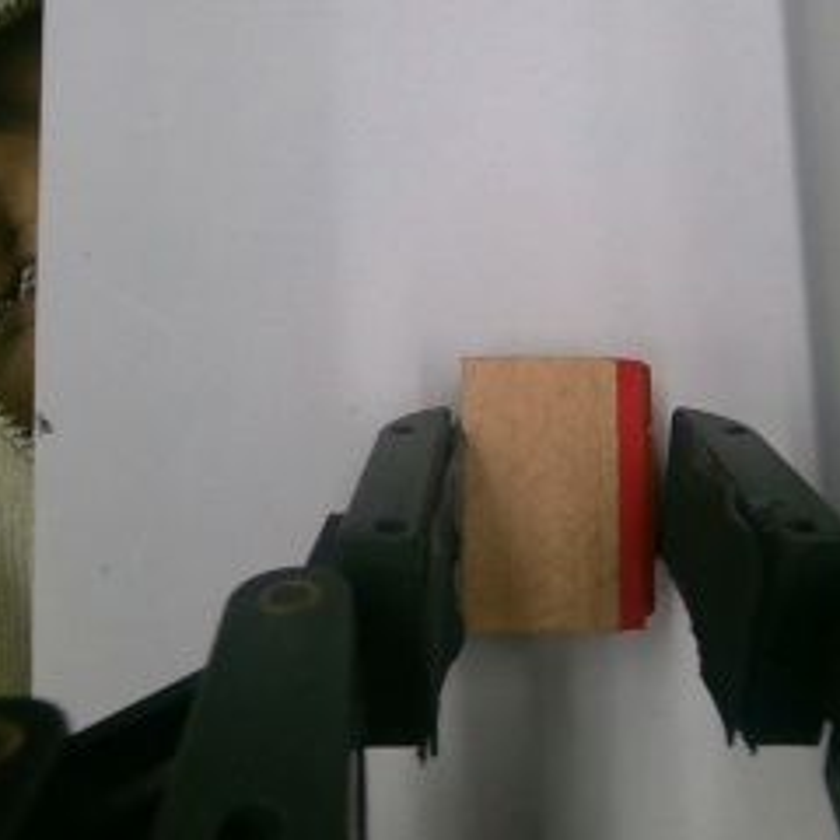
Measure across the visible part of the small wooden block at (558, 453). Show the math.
Physical span ~ 3.2 cm
Opposite edges: (558, 358), (558, 631)
Span in the image = 631 - 358 = 273 px
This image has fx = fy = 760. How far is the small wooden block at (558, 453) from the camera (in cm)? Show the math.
Distance = focal length * physical span / span in the image = 760 * 3.2 / 273 = 8.9 cm
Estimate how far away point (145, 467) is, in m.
0.11
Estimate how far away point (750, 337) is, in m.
0.11
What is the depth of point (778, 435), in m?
0.11
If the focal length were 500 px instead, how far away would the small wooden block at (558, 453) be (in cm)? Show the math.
Distance = focal length * physical span / span in the image = 500 * 3.2 / 273 = 5.9 cm
